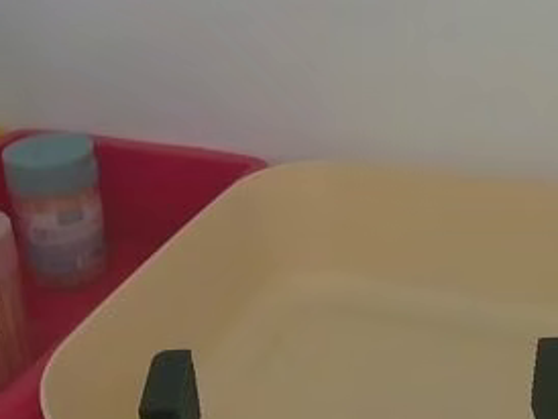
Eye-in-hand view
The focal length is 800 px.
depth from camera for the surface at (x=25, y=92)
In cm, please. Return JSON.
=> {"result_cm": 52.8}
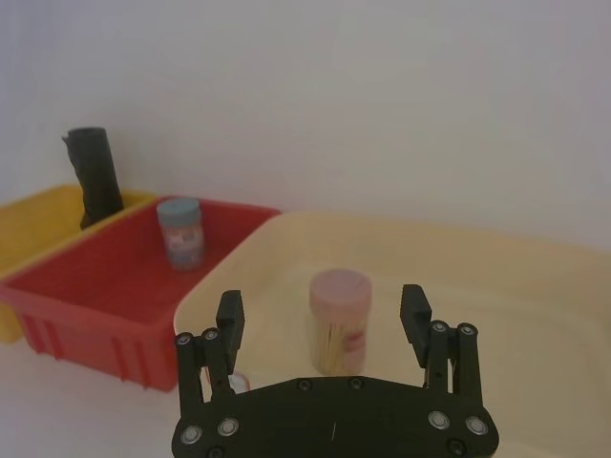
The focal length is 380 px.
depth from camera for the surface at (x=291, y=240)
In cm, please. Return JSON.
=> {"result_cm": 44.8}
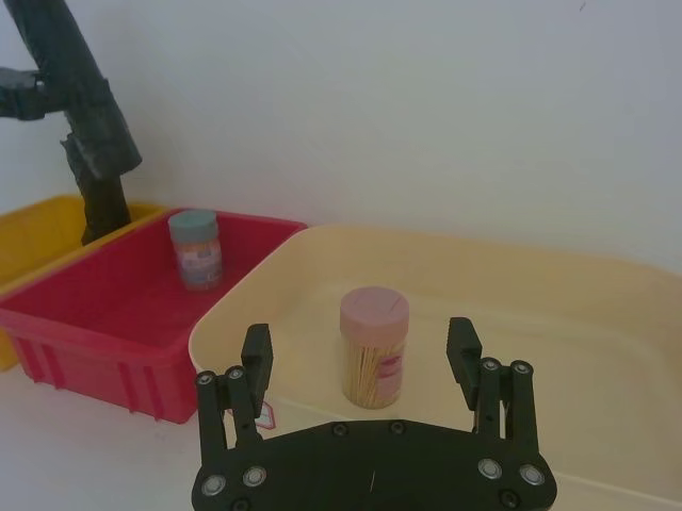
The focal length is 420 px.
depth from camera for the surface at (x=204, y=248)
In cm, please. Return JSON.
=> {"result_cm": 43.9}
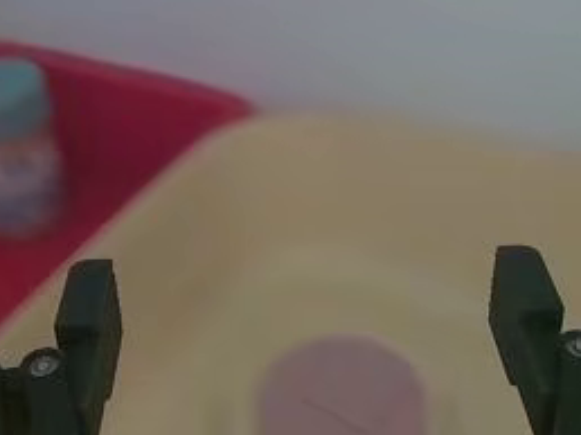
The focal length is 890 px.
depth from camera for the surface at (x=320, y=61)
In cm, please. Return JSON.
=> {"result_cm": 39.7}
